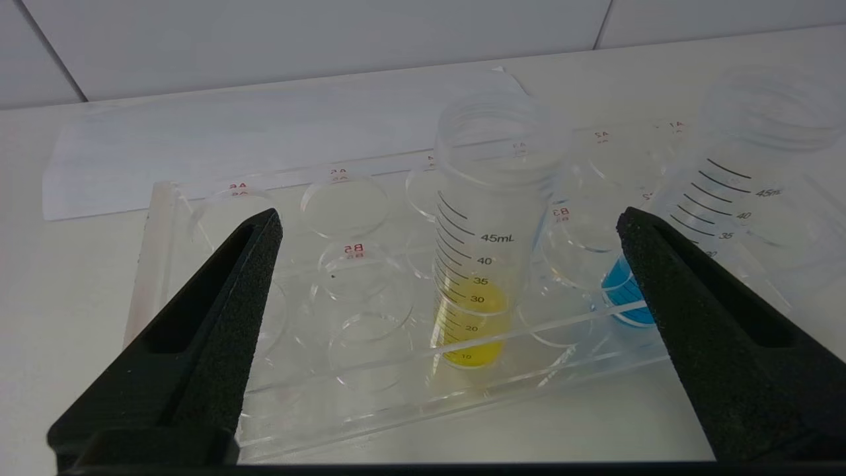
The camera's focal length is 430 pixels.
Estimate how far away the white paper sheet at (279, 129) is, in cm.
27.8
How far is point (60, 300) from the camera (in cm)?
20.2
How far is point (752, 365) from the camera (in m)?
0.069
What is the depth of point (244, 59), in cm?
30.4
